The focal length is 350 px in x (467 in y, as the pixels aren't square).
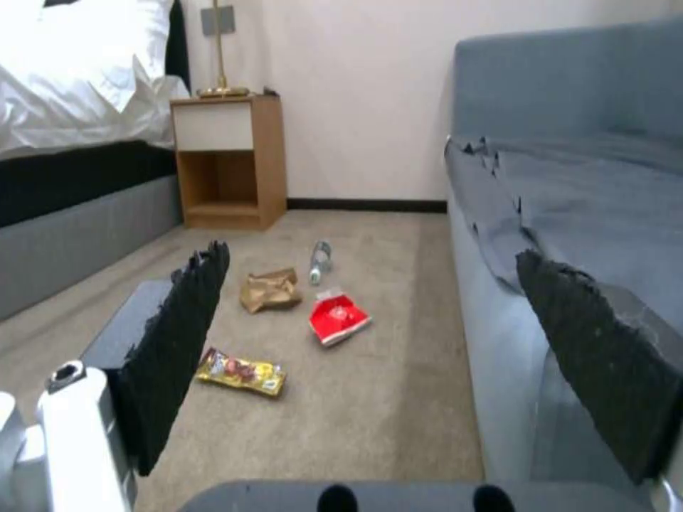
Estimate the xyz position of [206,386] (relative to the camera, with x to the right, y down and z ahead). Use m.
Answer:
(-0.283, 0.202, 0.720)

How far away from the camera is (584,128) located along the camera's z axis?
4.255 feet

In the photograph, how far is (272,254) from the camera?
1319 millimetres

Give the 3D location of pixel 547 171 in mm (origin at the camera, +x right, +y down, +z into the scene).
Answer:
(352, -111, 591)

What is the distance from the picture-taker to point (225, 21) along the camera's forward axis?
1724 mm

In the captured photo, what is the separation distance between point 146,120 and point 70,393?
5.122 ft

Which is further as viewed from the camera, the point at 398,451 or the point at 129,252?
the point at 129,252

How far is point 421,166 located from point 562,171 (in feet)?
3.585

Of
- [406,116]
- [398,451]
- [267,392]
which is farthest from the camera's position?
[406,116]

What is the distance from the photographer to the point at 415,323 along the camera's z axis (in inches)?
35.32

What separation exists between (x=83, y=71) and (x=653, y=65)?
1923 mm

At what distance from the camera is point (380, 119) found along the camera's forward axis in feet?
5.425

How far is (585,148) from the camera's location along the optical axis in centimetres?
79.0

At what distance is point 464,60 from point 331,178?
729 mm

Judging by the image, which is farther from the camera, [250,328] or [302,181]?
[302,181]

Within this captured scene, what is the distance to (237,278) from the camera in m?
1.159

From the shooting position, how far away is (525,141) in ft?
2.795

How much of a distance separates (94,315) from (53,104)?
20.13 inches

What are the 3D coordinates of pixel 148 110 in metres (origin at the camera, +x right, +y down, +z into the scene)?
(-0.776, -0.441, 1.376)

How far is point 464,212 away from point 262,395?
1.520ft

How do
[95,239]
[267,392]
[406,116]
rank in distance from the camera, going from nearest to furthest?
[267,392]
[95,239]
[406,116]

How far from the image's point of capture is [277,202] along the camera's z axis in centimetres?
170.1

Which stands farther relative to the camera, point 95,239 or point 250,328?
point 95,239
